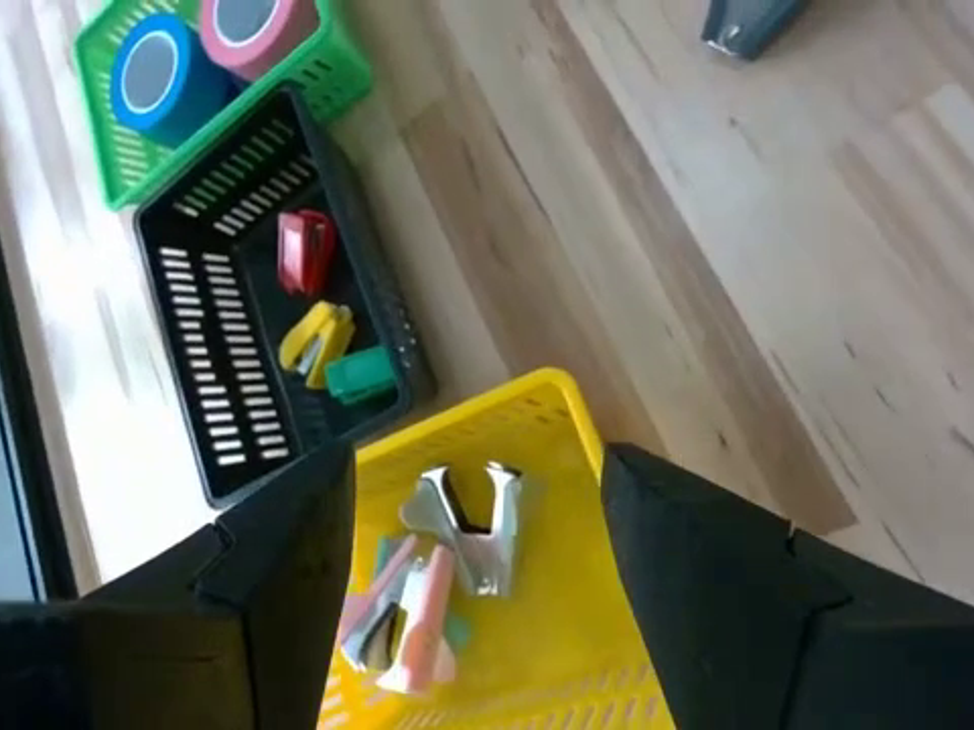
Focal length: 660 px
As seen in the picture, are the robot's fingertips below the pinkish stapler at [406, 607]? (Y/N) N.
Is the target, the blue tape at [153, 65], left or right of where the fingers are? Going by the photo, left.
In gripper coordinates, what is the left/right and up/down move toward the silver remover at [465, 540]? Shift 0.4 cm right and 9.3 cm down.
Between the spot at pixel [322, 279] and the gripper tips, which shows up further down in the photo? The gripper tips are further down in the photo.
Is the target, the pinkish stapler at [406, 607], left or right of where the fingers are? Going by the photo, left.
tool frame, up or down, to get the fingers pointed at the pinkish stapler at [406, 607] The gripper should go down.
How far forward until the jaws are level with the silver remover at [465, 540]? Around 12.0 cm to go.
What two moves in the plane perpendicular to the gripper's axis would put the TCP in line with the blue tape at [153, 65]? Shift 14.9 cm left and 8.8 cm up.
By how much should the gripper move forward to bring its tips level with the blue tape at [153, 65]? Still 26.3 cm.
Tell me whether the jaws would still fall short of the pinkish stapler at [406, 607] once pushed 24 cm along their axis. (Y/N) N
